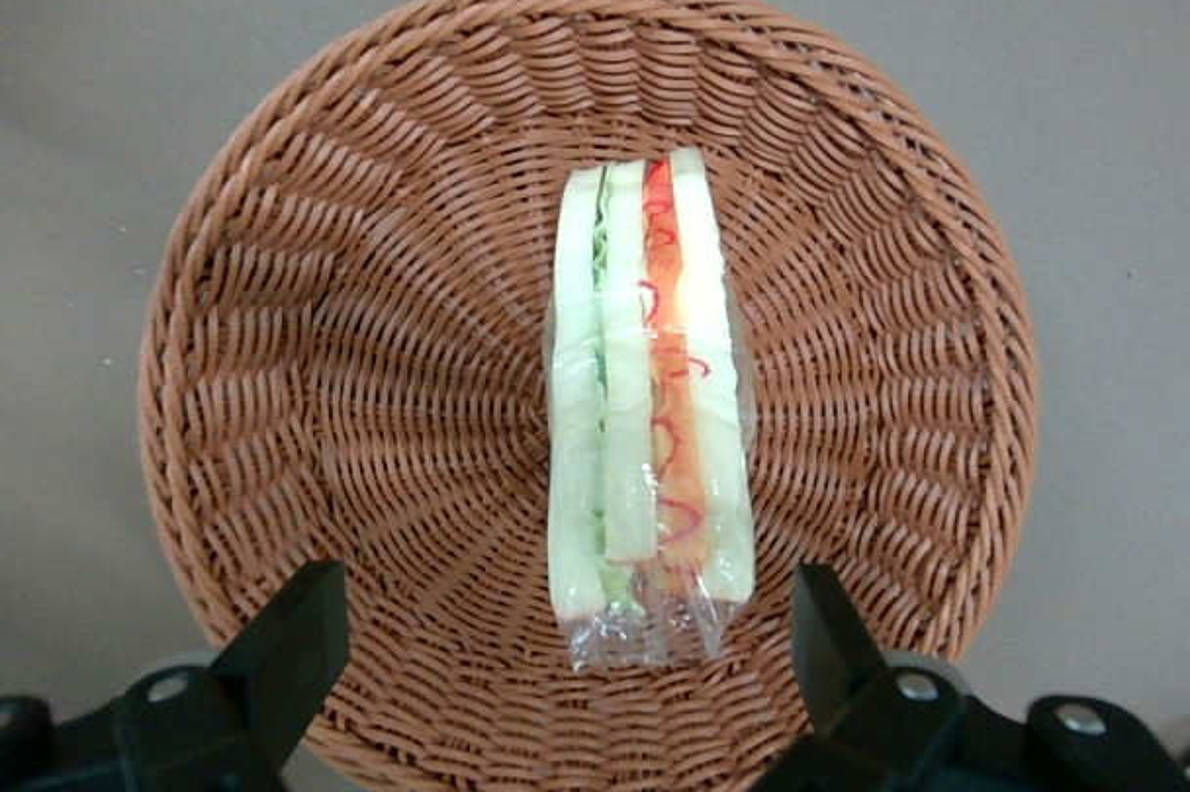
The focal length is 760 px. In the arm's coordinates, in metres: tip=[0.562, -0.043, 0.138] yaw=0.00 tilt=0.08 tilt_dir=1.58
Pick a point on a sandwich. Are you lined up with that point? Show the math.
Sandwich: pixel (646, 392)
Going straight down, the gripper lands at: (577, 561)
Gap right in the image ≈ 0.017 m
Gap up in the image ≈ 0.034 m
Image right, in the arm's axes = (cos(yaw), sin(yaw)) = (cos(0.00), sin(0.00)) = (1.000, 0.000)
Image up, in the arm's axes = (-sin(yaw), cos(yaw)) = (0.000, 1.000)
Move = gap right * image right + gap up * image up = 0.017 * (1.000, 0.000) + 0.034 * (0.000, 1.000) = (0.017, 0.034) m
Goal = tip + move = (0.562, -0.043) + (0.017, 0.034) = (0.579, -0.009) m
Distance to move = sqrt(0.017^2 + 0.034^2) = 0.038 m
Lined up (within 0.02 m)? 0.038 >= 0.02, so no
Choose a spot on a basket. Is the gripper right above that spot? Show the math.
Basket: pixel (355, 362)
Going straight down, the gripper lands at: (577, 561)
Gap right in the image ≈ -0.091 m
Gap up in the image ≈ 0.031 m
Image right, in the arm's axes = (cos(yaw), sin(yaw)) = (cos(0.00), sin(0.00)) = (1.000, 0.000)
Image up, in the arm's axes = (-sin(yaw), cos(yaw)) = (0.000, 1.000)
Move = gap right * image right + gap up * image up = -0.091 * (1.000, 0.000) + 0.031 * (0.000, 1.000) = (-0.091, 0.031) m
Goal = tip + move = (0.562, -0.043) + (-0.091, 0.031) = (0.471, -0.012) m
Distance to move = sqrt((-0.091)^2 + 0.031^2) = 0.096 m
Lined up (within 0.02 m)? 0.096 >= 0.02, so no
